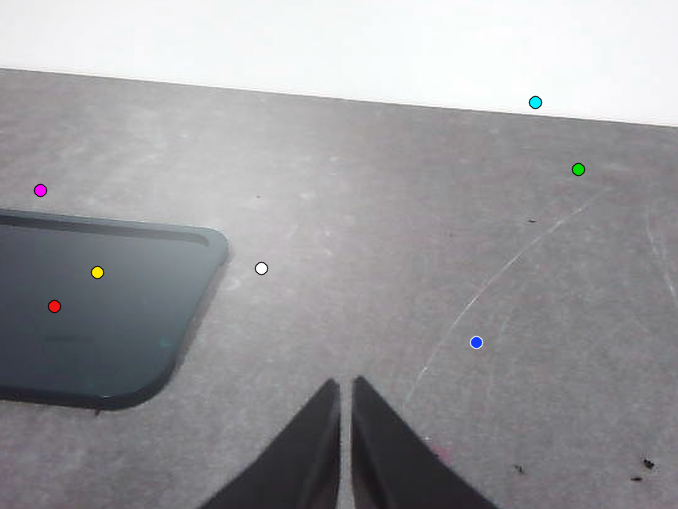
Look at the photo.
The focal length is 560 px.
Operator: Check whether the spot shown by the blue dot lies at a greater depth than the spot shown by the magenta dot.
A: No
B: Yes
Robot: A
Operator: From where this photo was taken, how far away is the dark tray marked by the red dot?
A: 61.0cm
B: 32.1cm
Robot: B
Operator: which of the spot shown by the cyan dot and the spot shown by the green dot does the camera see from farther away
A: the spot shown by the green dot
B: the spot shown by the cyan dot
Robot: B
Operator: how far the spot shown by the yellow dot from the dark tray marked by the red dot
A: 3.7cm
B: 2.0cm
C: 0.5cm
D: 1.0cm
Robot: A
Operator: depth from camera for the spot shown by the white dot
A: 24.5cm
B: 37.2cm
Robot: B
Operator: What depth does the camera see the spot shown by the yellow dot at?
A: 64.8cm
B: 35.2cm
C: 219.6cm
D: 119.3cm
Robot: B
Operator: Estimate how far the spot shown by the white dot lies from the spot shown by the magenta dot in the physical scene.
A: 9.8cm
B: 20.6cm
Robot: B
